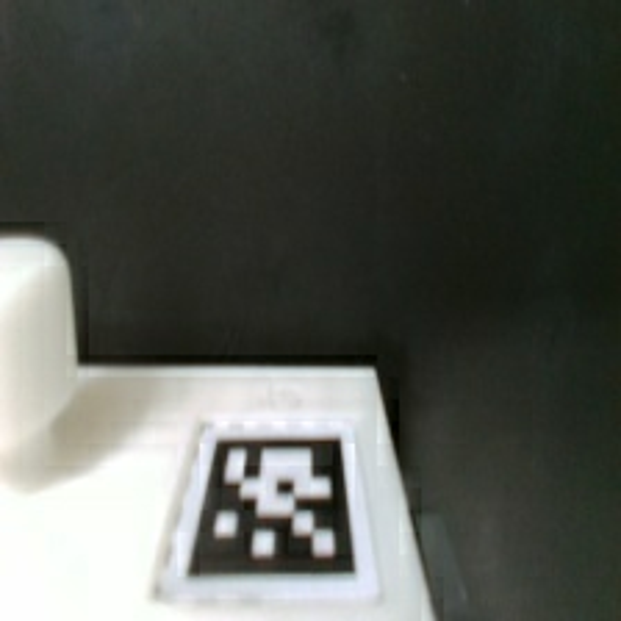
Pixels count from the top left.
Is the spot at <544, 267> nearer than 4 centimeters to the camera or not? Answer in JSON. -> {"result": false}
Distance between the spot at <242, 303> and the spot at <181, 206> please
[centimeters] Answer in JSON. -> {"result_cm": 1.7}
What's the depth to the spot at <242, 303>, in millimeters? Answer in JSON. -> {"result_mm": 92}
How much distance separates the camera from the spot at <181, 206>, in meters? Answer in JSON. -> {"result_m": 0.090}
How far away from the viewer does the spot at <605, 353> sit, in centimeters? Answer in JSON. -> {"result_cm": 9.2}
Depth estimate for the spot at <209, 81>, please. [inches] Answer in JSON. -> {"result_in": 3.4}
